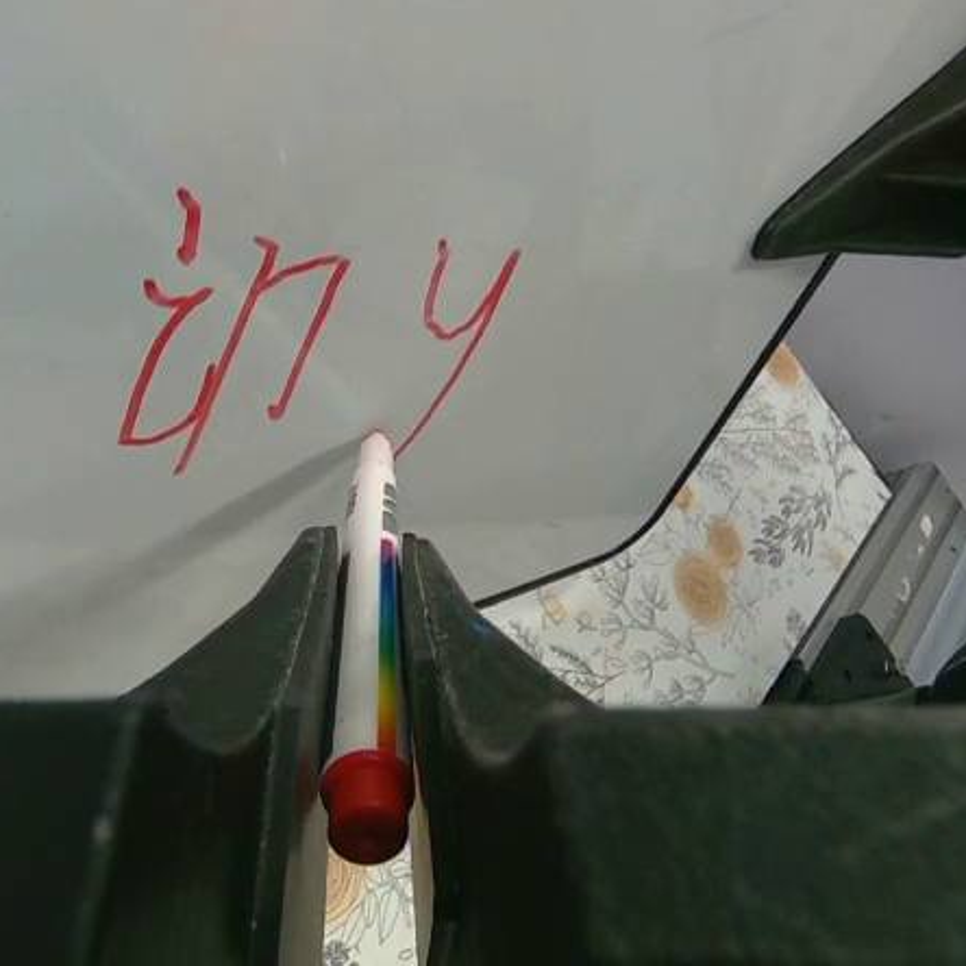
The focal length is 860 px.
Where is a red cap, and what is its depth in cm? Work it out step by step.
Pixel: (368, 786)
Endpoints: (366, 751), (366, 864)
Apparent span = 864 - 751 = 113 px
Physical span ≈ 1.1 cm
Distance from the camera = focal length · physical span / apparent span = 860 · 1.1 / 113 = 8.4 cm
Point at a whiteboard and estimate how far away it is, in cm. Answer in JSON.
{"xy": [427, 181], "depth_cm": 16.6}
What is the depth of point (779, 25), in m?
0.185
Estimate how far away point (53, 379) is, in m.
0.153
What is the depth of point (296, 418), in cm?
19.5
